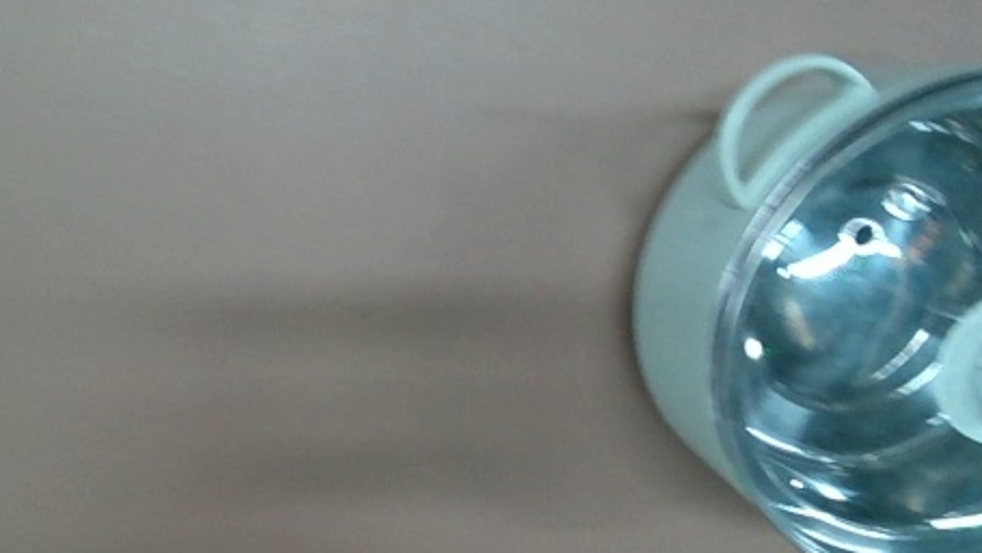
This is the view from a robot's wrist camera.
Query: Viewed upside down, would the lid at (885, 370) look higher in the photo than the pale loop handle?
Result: yes
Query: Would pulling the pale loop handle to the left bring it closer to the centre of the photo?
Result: yes
